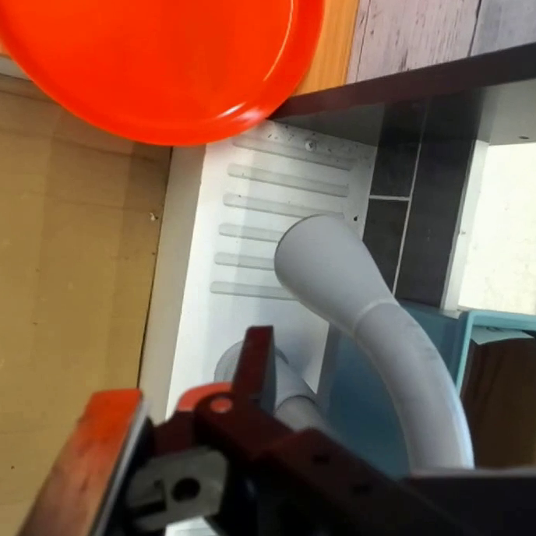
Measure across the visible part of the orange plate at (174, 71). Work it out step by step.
Actual size ≈ 14.8 cm
Opposite edges: (26, 72), (305, 72)
Size in the image = 305 - 26 = 279 px
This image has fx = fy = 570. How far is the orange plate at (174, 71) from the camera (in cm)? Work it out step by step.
Distance = focal length × actual size / size in the image = 570 × 14.8 / 279 = 30.2 cm
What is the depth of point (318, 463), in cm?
8.9
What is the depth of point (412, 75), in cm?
23.6
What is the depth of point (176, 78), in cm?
31.9
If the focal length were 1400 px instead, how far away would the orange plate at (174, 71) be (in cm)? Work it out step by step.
Distance = focal length × actual size / size in the image = 1400 × 14.8 / 279 = 74.3 cm
